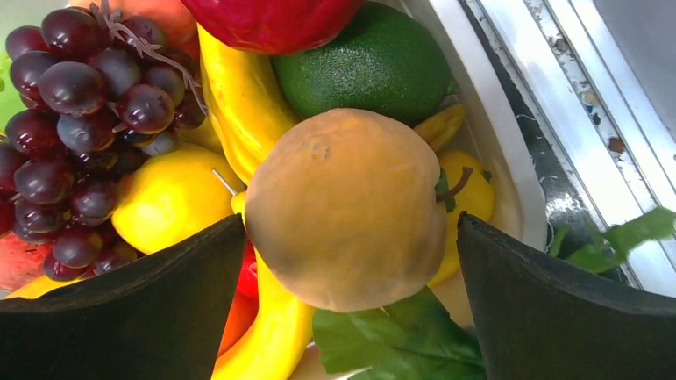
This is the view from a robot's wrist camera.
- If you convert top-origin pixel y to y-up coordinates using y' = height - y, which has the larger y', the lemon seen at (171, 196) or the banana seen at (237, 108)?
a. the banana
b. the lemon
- a
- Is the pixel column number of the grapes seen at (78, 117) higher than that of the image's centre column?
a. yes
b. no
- b
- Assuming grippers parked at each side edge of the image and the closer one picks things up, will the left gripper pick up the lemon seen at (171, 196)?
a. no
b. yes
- b
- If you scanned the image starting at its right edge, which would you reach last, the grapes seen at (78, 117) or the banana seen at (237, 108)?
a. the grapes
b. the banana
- a
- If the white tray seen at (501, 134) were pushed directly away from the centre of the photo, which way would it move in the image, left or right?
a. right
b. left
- a
